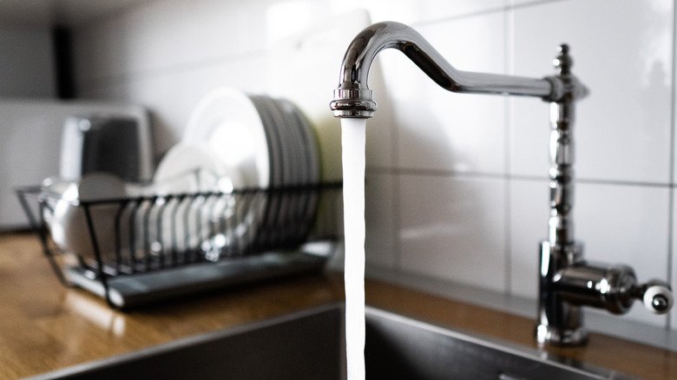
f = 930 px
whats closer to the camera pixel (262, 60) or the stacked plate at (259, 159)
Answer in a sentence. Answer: The stacked plate at (259, 159) is in front.
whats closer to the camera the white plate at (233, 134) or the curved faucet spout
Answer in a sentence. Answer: The curved faucet spout is in front.
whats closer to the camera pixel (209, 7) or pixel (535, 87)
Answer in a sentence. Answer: Pixel (535, 87) is in front.
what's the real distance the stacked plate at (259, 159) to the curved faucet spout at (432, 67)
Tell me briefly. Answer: Looks like 0.4m.
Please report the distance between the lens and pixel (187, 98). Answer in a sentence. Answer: It's 1.6m away.
